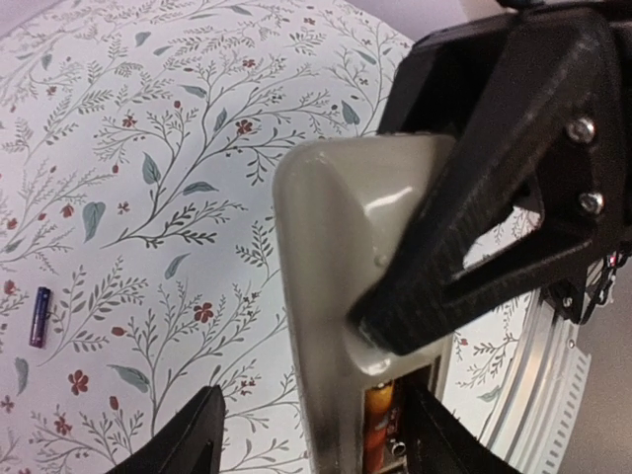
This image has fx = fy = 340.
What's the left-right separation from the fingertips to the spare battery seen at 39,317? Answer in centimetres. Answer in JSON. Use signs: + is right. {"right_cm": -19.0}
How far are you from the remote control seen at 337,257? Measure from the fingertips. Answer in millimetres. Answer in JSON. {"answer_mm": 57}
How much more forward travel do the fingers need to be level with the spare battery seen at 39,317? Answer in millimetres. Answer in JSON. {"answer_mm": 72}
